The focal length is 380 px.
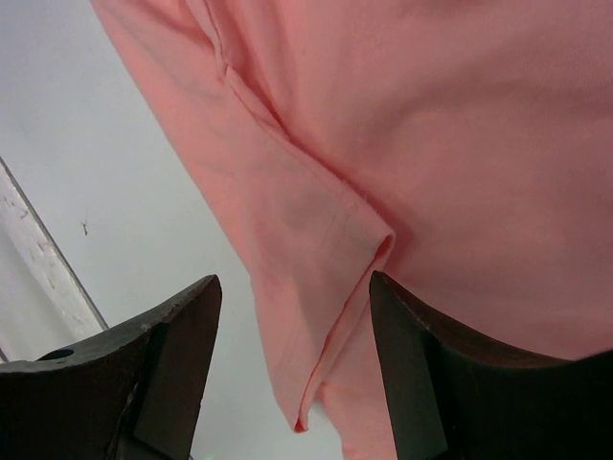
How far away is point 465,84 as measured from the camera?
0.420 feet

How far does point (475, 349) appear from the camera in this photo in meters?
0.08

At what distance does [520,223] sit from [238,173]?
0.13 m

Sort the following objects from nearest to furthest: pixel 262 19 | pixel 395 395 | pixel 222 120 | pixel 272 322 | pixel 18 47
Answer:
1. pixel 395 395
2. pixel 262 19
3. pixel 222 120
4. pixel 272 322
5. pixel 18 47

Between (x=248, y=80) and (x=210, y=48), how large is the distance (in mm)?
27

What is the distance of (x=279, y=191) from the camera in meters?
0.17

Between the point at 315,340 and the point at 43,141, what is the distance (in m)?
0.30

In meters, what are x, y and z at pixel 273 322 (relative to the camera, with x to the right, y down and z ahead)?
(-0.021, 0.053, 0.223)

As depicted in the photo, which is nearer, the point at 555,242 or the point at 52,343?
the point at 555,242

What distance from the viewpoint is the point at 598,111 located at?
0.12 metres

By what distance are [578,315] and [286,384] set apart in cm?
16.0

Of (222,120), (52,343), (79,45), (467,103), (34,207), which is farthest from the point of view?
(52,343)

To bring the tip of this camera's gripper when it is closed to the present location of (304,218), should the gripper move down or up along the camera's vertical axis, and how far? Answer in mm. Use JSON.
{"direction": "up", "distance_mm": 26}

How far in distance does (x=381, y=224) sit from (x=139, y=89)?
16.8 cm

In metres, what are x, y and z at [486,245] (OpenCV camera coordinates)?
(0.070, 0.005, 0.150)

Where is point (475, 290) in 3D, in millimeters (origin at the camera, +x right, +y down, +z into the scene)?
(71, 25, 160)

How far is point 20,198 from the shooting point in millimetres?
388

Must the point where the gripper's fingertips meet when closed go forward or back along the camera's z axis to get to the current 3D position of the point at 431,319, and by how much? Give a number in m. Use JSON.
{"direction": "back", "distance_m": 0.054}

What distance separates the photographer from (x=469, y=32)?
0.401 ft

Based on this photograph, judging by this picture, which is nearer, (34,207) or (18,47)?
(18,47)

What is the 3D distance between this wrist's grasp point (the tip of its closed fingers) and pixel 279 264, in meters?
0.05

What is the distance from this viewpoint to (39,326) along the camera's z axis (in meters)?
0.53

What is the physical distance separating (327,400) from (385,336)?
118 millimetres

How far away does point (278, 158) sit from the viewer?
16.7 centimetres

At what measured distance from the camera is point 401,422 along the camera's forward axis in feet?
0.34

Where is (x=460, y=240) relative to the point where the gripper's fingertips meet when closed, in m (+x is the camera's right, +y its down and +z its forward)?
(0.067, -0.016, 0.004)
